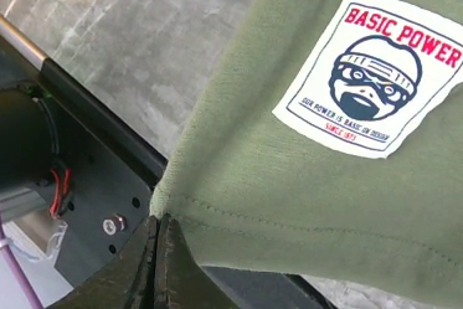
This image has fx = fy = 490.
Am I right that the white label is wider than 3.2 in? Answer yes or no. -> No.
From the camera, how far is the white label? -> I'd say 6.7 in.
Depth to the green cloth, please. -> 7.1 in or so.
